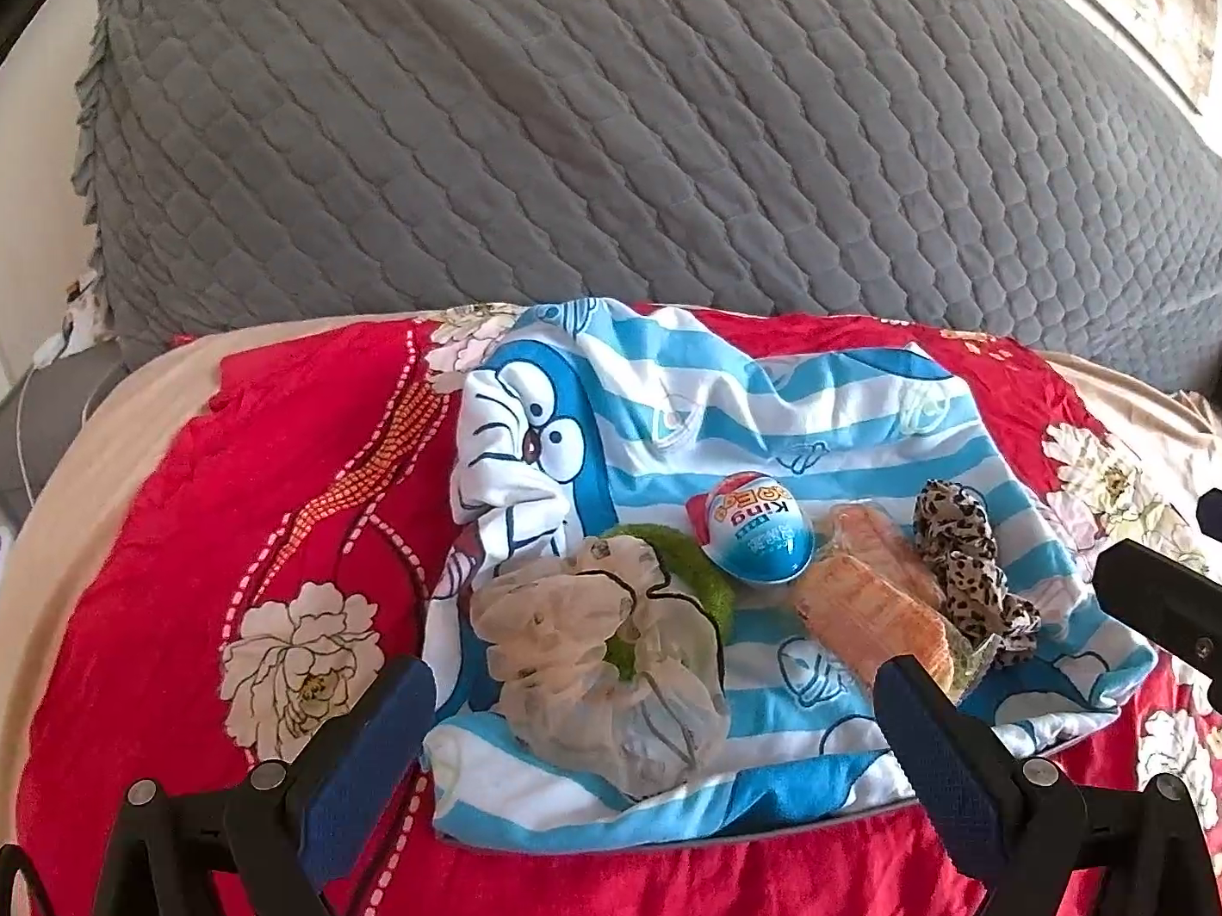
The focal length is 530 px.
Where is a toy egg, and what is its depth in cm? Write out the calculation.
Position in the image: (760, 540)
Edges: (714, 489), (799, 574)
Size in the image = √((799 - 714)² + (574 - 489)²) = 120 px
Real size ≈ 5.5 cm
Depth = focal length · real size / size in the image = 530 · 5.5 / 120 = 24.3 cm
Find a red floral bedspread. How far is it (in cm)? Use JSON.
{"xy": [277, 555], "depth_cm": 21.9}
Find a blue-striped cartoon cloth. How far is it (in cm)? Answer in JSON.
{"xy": [603, 416], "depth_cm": 27.0}
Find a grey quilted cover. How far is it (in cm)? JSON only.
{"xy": [330, 112], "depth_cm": 31.0}
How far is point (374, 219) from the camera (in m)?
0.390
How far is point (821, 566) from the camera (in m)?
0.224
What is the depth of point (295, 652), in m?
0.193
